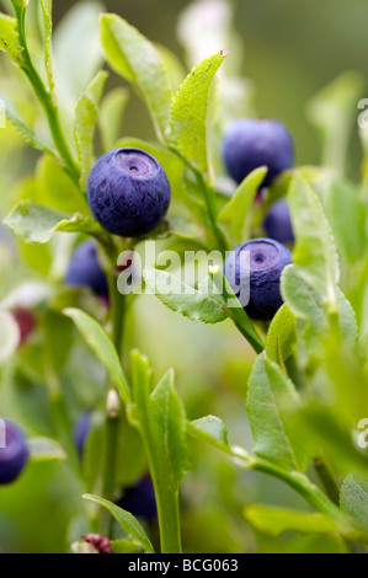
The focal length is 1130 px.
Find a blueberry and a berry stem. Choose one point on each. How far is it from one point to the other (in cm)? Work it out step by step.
Blueberry: pixel (128, 192), depth ~ 9.9 cm
Berry stem: pixel (115, 418), depth ~ 10.9 cm
Difference in the image plane ~ 2.1 cm
Depth difference = 10.9 - 9.9 = 1.0 cm
Distance = sqrt(difference in the image plane**2 + depth difference**2) = sqrt(2.1**2 + 1.0**2) = 2.3 cm
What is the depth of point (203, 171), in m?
0.105
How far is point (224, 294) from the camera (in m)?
0.095
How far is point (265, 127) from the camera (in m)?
0.123
